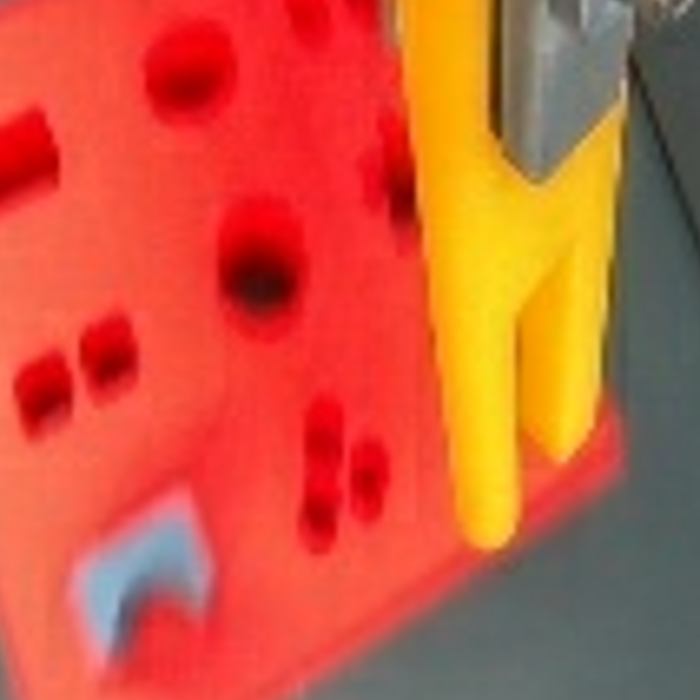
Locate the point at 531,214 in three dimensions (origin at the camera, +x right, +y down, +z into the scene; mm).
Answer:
(31, -17, 174)

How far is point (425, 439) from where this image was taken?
0.399 m

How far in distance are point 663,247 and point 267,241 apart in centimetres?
19.2

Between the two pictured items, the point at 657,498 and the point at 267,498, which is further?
the point at 657,498

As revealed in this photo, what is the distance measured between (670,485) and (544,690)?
0.091 meters

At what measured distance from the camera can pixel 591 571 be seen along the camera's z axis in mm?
447

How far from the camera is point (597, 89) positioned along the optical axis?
0.145 metres

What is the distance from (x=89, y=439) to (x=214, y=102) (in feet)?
0.367

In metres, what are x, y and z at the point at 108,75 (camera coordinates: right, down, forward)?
(-0.095, -0.082, 0.416)

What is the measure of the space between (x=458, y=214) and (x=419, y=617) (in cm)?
28.9

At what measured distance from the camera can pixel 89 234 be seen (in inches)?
15.83

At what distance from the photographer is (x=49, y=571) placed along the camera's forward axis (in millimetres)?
375

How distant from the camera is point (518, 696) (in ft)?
1.420

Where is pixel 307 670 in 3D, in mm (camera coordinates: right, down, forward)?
(-14, 85, 378)

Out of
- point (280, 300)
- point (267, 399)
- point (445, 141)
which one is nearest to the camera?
point (445, 141)

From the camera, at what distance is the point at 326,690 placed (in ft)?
1.396

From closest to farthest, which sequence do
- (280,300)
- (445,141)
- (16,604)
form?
(445,141) < (16,604) < (280,300)

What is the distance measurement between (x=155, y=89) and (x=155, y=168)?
0.035 m

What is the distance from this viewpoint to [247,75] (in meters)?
0.423

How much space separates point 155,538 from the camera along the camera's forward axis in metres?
0.332

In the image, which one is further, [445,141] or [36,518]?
[36,518]

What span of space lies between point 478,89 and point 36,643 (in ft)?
0.908

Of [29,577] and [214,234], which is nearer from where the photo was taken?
[29,577]
